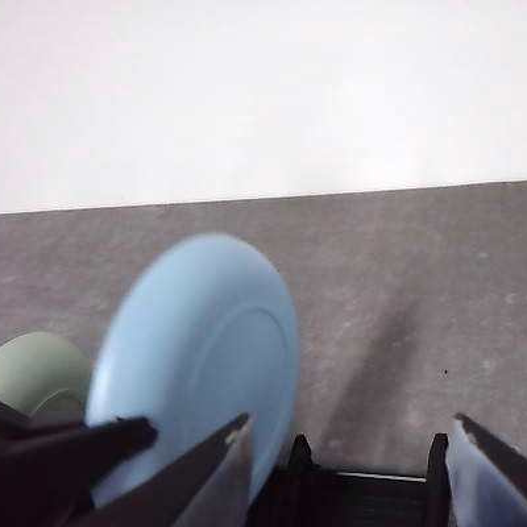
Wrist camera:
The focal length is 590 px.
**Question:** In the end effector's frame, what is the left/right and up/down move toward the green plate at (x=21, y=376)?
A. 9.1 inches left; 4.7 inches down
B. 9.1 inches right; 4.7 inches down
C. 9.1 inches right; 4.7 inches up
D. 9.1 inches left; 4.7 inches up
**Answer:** A

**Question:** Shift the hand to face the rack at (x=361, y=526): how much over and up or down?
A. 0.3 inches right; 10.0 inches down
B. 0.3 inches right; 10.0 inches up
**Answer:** A

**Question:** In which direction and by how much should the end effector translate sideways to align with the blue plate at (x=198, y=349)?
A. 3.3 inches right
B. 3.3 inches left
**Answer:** B

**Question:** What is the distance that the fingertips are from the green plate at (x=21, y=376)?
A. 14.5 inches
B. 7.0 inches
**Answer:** A

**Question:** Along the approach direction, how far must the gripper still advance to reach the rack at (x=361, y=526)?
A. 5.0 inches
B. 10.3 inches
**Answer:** B

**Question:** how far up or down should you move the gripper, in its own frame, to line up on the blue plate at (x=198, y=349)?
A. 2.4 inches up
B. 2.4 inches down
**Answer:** B

